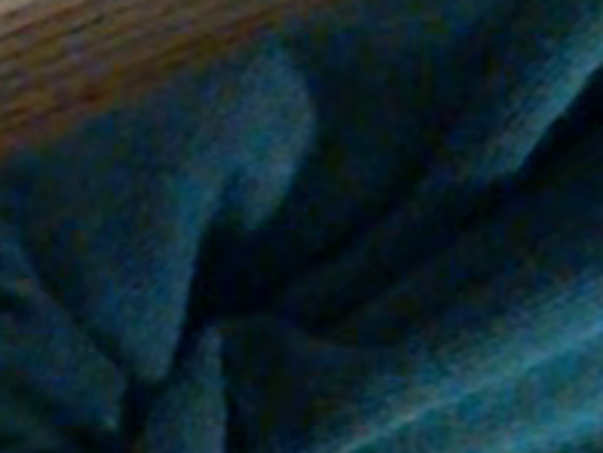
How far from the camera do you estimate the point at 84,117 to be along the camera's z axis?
97 millimetres

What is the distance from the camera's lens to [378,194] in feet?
0.32

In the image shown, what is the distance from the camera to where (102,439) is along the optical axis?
0.281 feet

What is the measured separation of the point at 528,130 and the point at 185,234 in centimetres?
3.4

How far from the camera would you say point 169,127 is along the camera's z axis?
91 mm

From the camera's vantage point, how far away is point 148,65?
0.10 metres

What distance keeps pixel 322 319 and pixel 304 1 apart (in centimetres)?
3.2

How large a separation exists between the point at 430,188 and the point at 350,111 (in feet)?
0.03

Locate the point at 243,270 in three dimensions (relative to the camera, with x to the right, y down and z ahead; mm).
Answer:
(-6, 4, 95)

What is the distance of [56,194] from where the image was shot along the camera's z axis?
8.9 cm

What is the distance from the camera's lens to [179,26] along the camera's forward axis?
0.10 m

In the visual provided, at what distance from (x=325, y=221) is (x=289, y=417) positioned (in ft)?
0.06

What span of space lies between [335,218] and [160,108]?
0.02 metres

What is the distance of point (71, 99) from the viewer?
96 millimetres

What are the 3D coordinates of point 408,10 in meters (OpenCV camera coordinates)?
(0.010, -0.021, 0.098)

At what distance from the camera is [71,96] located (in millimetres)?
96

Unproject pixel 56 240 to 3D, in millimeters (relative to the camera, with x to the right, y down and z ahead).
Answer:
(-22, 1, 88)
